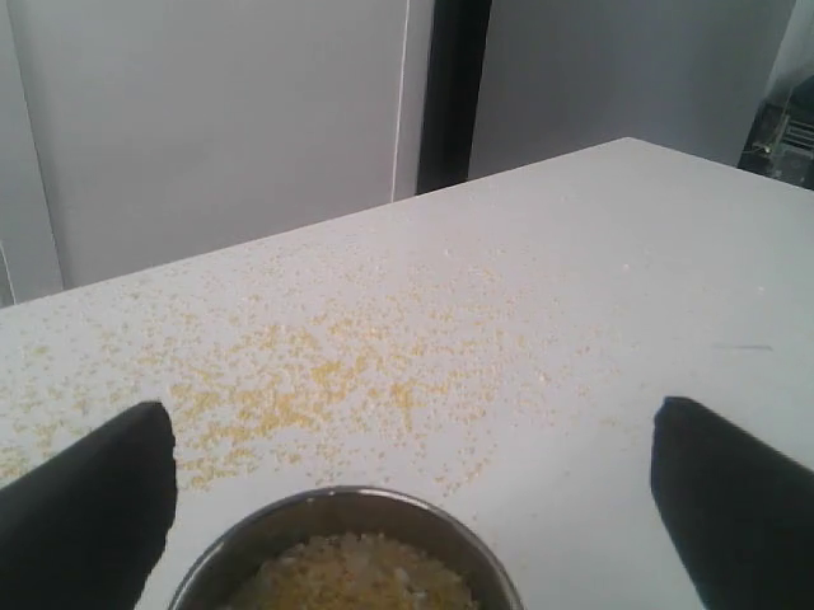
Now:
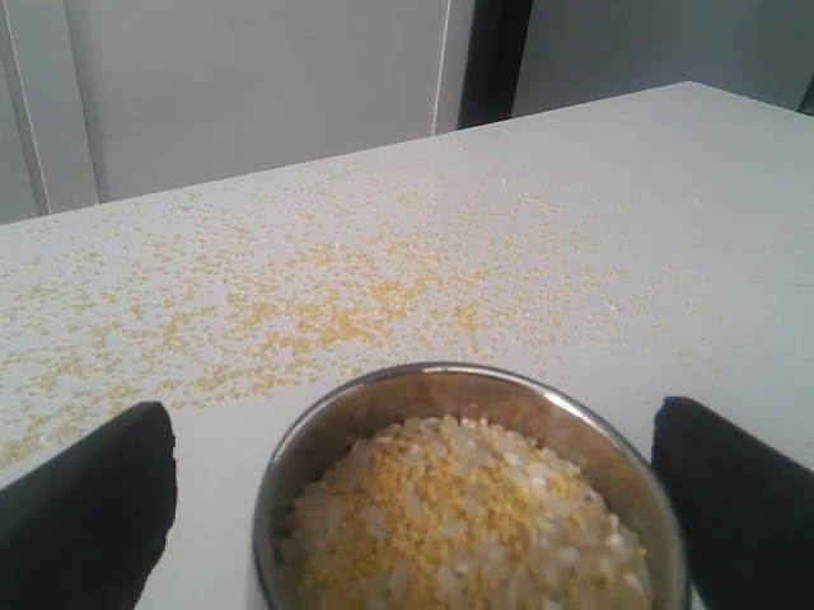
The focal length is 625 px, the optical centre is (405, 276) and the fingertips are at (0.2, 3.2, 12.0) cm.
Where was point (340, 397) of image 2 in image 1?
[245, 528]
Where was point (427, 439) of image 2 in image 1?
[327, 557]
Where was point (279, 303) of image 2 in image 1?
[222, 390]
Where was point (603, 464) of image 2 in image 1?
[479, 575]
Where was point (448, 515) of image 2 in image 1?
out of view
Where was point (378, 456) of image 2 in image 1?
[280, 580]
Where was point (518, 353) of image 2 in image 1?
[450, 430]
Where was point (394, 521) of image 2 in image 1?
out of view
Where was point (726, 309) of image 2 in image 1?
[647, 374]
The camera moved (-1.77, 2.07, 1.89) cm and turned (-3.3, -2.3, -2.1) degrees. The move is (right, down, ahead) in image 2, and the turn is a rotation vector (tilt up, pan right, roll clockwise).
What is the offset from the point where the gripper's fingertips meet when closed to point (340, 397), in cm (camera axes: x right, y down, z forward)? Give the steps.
Match in image 1: (245, 528)
Lens distortion: small
With the camera's turn undone = (245, 528) rotated by (3.3, 2.3, 2.1) degrees = (266, 480)
Disparity in y = 480 - 397 = 83 px
Pixels from centre = 480 - 276 = 204 px
Depth = (focal length * move down - pixels from centre * move ahead) / disparity = (625 * 2.07 - 204 * 1.89) / 83 = (1293.75 - 385.56) / 83 = 908.19 / 83 = 10.9 cm
Right of the camera = (x - centre x) * depth / focal length = (340 - 405) * 10.9 / 625 = -1.1 cm
Down from the camera = (y - centre y) * depth / focal length = (397 - 276) * 10.9 / 625 = 2.1 cm
From the fingertips = (right, down, depth) - fingertips = (-1.1, 2.1, 10.9) - (0.2, 3.2, 12.0) = (-1.3, -1.1, -1.1) cm
If I closed now, would that point be between the fingertips? maybe
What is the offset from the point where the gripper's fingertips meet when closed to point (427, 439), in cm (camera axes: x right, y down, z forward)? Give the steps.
Match in image 1: (327, 557)
Lens distortion: small
With the camera's turn undone = (327, 557) rotated by (3.3, 2.3, 2.1) degrees = (345, 511)
Disparity in x = 345 - 427 = -82 px
Pixels from centre = 345 - 405 = -60 px
Depth = (focal length * move right - pixels from centre * move ahead) / disparity = (625 * (-1.77) - (-60) * 1.89) / (-82) = (-1106.25 - (-113.4)) / (-82) = -992.85 / (-82) = 12.1 cm
Right of the camera = (x - centre x) * depth / focal length = (427 - 405) * 12.1 / 625 = 0.4 cm
Down from the camera = (y - centre y) * depth / focal length = (439 - 276) * 12.1 / 625 = 3.2 cm
From the fingertips = (right, down, depth) - fingertips = (0.4, 3.2, 12.1) - (0.2, 3.2, 12.0) = (0.2, 0.0, 0.1) cm
If I closed now, would that point be between the fingertips? yes
